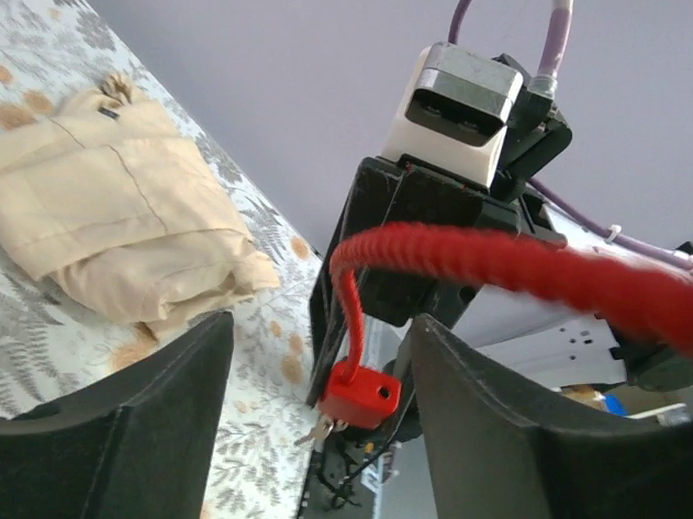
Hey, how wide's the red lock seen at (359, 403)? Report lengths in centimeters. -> 3.4 cm.
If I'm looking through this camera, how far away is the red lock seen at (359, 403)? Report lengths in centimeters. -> 21.6 cm.
